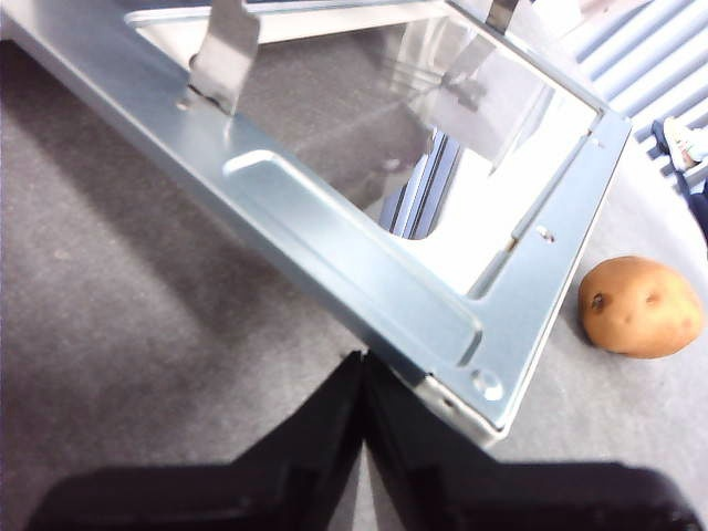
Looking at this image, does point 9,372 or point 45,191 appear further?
point 45,191

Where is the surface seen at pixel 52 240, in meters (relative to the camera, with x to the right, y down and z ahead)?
(-0.090, -0.007, 0.146)

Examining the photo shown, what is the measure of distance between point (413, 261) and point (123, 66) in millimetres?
89

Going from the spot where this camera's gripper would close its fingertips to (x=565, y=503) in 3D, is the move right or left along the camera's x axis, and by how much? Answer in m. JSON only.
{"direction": "right", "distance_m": 0.020}

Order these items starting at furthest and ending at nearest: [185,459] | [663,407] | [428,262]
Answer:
[663,407] > [428,262] > [185,459]

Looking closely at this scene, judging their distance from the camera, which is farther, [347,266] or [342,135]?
[342,135]

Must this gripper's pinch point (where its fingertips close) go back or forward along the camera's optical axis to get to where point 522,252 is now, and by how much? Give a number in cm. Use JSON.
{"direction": "forward", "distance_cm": 3.4}

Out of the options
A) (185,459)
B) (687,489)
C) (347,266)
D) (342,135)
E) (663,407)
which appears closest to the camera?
(347,266)

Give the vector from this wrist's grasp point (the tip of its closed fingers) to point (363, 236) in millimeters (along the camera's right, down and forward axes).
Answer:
(-1, -37, 6)

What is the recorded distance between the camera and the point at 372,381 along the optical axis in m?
0.11

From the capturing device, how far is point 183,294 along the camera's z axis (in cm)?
16.3

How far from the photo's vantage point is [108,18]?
140 mm

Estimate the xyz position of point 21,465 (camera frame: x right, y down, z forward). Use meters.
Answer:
(-0.080, 0.047, 0.118)

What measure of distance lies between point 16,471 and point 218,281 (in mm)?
78

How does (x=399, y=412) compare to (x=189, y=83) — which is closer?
(x=399, y=412)

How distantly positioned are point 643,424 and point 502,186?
0.648 ft

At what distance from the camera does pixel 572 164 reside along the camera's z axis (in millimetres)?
225

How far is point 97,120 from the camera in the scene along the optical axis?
0.573ft

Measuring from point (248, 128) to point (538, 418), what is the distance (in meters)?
0.20

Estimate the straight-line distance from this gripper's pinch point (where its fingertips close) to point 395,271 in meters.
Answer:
0.03

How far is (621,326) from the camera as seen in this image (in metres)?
0.29

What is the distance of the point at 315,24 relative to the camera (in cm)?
23.3

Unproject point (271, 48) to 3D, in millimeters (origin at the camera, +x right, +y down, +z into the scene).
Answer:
(-46, -111, 257)

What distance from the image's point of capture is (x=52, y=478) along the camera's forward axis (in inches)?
4.72

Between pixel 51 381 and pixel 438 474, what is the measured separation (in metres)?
0.12

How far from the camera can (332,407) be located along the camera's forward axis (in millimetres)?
97

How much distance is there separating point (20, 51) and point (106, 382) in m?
0.12
